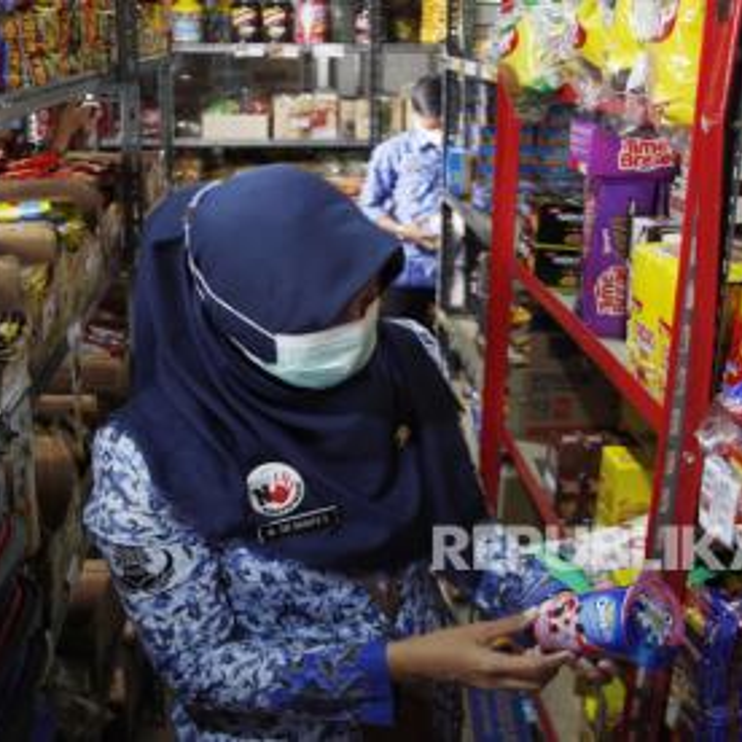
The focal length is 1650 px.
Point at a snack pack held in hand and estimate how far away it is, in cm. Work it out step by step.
Pixel: (614, 622)
Edge pixels: (536, 625), (681, 622)
Apparent size = √((681 − 536)² + (625 − 622)²) = 145 px
True size ≈ 15.0 cm
Depth = focal length × true size ÷ apparent size = 1650 × 15.0 ÷ 145 = 170.7 cm
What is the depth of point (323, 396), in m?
1.839
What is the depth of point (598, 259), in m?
2.288
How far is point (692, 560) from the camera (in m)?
1.839
